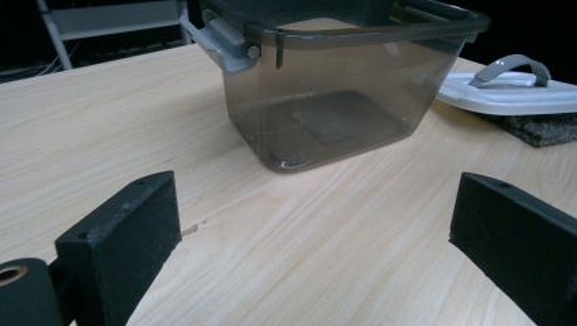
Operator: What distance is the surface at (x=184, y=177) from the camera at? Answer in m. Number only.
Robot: 0.257
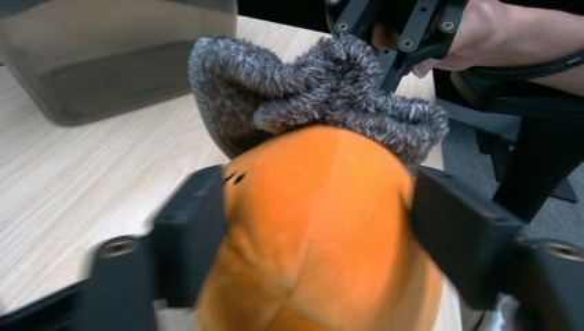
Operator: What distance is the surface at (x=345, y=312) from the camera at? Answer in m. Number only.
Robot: 0.090
